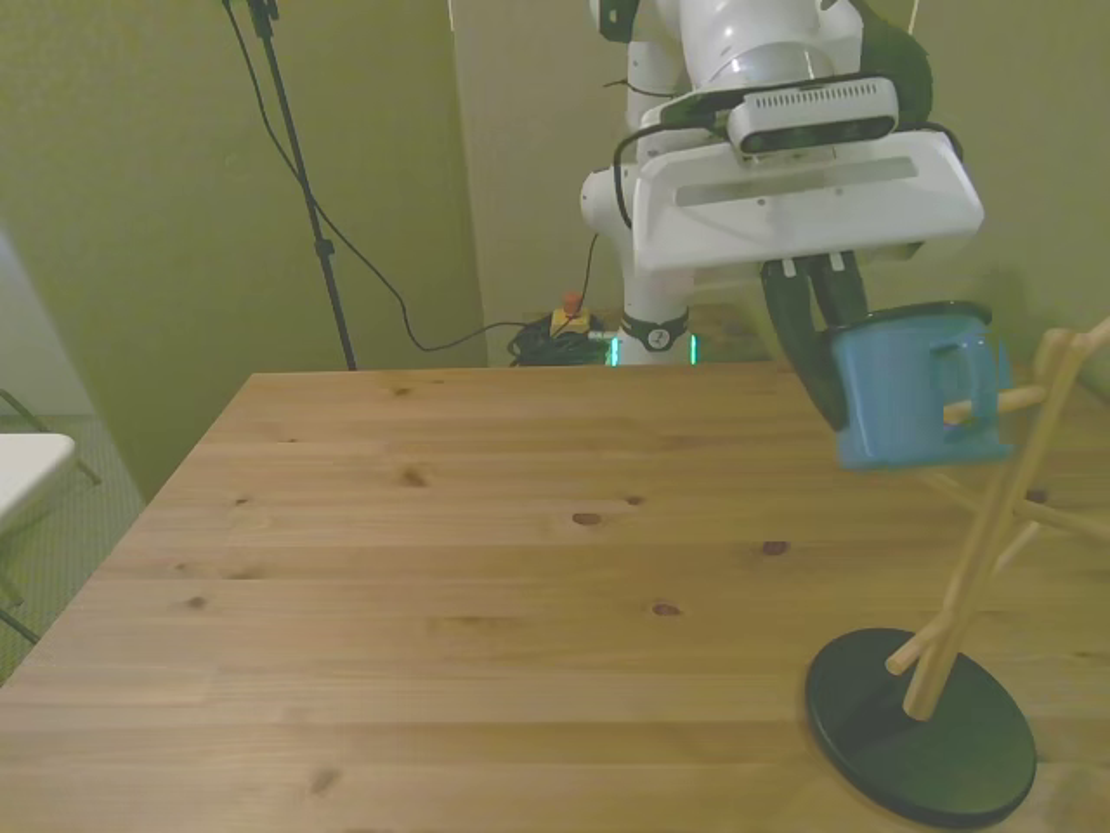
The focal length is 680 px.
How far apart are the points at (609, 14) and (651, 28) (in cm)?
5.2
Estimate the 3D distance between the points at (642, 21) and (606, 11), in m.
0.044
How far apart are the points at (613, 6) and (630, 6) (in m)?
0.021
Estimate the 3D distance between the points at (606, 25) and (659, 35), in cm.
6.6
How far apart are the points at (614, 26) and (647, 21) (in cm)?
3.9
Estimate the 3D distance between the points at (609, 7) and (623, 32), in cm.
3.4
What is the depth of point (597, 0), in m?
0.798
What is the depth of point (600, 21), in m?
0.813
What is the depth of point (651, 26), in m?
0.807
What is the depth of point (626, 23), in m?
0.801
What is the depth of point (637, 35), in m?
0.822
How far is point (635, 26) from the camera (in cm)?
80.7
